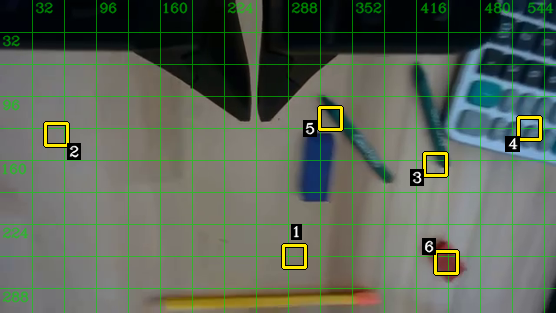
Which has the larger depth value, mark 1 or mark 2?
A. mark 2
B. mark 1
B
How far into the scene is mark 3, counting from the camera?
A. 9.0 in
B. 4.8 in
A
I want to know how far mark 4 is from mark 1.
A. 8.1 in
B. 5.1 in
A
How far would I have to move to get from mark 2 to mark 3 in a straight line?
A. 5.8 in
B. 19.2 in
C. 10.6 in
C
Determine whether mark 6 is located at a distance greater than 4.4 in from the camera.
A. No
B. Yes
B
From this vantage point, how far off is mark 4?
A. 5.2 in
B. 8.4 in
B
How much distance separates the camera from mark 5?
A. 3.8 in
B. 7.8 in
B
